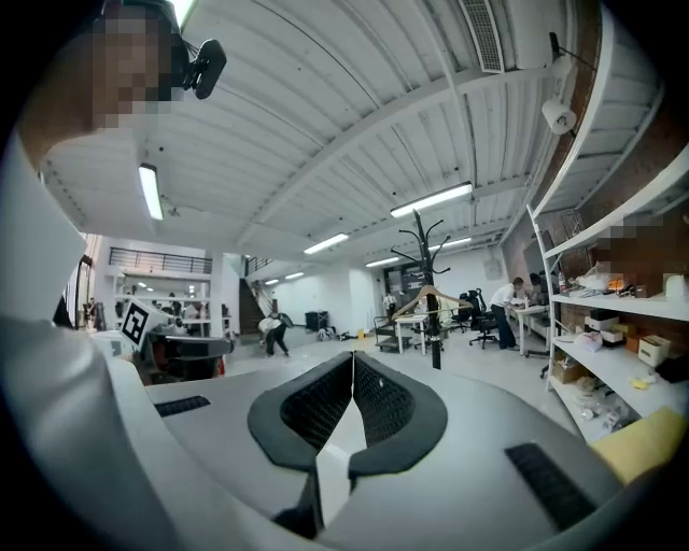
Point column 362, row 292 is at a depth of 5.25 metres.
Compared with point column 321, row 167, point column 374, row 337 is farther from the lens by 3.37 metres.
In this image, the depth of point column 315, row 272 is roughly 5.64 metres.
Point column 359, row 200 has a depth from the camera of 2.61 metres.
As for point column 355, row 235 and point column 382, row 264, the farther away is point column 382, row 264.
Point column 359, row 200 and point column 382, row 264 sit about 3.04 metres from each other.
